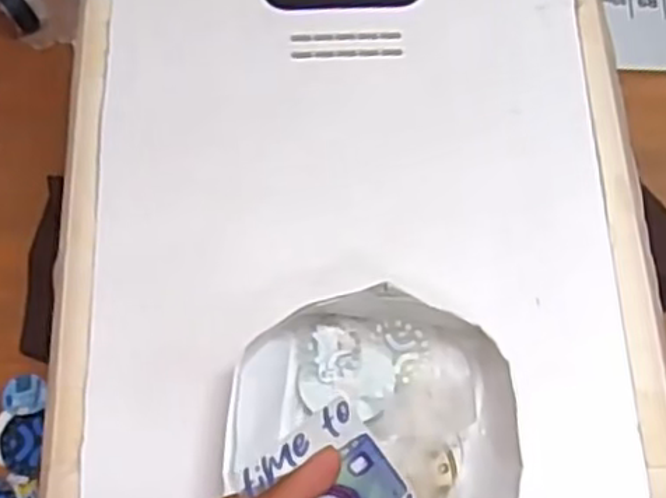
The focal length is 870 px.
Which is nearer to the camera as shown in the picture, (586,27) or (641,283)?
(641,283)

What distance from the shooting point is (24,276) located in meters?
0.770

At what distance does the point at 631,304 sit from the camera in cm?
56.9

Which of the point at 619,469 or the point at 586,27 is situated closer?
the point at 619,469

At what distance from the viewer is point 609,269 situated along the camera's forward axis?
579 millimetres

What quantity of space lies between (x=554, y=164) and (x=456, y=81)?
0.318 feet

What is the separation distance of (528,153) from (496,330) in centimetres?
13.6

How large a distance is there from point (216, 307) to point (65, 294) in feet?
0.337

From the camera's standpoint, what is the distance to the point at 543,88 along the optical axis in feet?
2.122

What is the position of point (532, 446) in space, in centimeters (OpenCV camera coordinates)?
(12.6, 12.5, 54.2)

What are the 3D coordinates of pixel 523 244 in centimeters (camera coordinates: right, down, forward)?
(13.2, -0.3, 59.9)

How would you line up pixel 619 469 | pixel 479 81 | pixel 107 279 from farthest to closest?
pixel 479 81
pixel 107 279
pixel 619 469

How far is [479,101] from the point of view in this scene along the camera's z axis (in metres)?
0.646

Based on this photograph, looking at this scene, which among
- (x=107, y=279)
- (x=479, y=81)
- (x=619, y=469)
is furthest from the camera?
(x=479, y=81)

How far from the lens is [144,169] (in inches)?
24.41

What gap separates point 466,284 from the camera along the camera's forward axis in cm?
58.7

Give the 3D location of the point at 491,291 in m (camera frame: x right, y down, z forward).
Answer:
(0.107, 0.029, 0.584)

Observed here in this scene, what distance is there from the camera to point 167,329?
572 millimetres

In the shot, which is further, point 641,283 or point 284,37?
point 284,37

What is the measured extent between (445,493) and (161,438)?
0.182 meters

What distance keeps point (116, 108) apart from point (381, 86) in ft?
0.631

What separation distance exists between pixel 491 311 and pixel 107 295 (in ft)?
0.838

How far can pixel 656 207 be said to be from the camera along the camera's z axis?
0.765 meters
